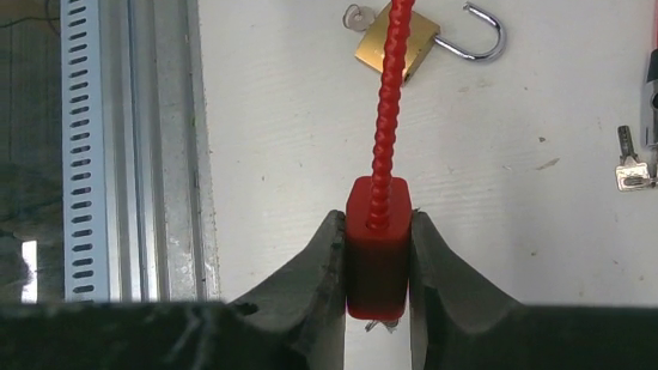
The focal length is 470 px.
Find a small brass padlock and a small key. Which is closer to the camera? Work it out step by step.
Small brass padlock: pixel (360, 19), depth: about 33.2 cm
Small key: pixel (634, 176), depth: about 28.0 cm
Compare the depths: 28.0 < 33.2
Closer to the camera: small key
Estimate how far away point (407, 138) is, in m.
0.314
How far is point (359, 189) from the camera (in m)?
0.138
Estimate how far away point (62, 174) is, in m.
0.365
